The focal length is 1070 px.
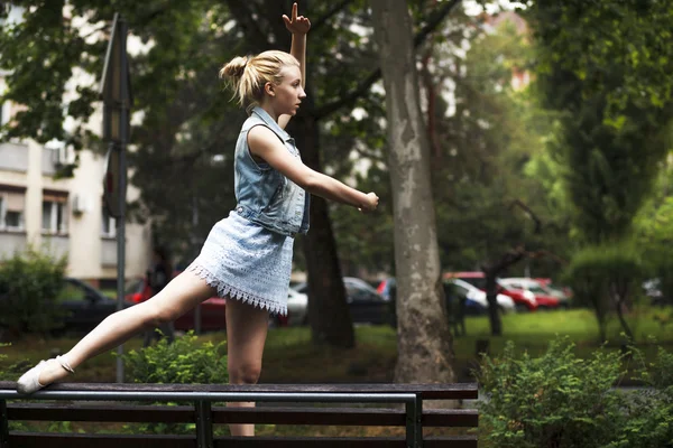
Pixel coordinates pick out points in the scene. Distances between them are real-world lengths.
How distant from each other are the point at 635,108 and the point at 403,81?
72.2 feet

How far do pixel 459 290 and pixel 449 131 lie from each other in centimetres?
748

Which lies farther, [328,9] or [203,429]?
[328,9]

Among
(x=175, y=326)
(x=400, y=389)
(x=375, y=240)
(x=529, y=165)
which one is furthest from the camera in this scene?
(x=529, y=165)

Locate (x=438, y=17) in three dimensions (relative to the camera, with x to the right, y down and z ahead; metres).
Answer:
(1.51, -3.08, 15.97)

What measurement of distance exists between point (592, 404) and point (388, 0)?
5.37 m

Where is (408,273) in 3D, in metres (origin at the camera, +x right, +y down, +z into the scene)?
(0.65, 0.45, 9.67)

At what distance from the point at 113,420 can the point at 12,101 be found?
46.3ft

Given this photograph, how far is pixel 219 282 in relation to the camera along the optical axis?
3906mm

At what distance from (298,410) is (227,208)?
89.2ft

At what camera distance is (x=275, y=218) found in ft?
13.1

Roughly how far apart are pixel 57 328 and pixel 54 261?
1566 millimetres

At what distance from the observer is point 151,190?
1321 inches

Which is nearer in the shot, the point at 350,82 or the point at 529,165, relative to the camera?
the point at 350,82

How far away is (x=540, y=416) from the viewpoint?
5527 mm

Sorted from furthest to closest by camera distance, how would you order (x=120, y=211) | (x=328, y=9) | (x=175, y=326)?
(x=175, y=326)
(x=328, y=9)
(x=120, y=211)

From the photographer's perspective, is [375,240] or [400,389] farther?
[375,240]

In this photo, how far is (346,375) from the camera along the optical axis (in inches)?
537

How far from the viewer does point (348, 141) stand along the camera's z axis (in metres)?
27.7

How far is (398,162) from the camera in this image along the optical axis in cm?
977

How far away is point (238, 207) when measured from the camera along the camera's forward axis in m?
4.04

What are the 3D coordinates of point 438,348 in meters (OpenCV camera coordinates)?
(0.92, 1.13, 9.67)

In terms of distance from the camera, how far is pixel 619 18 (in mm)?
14031
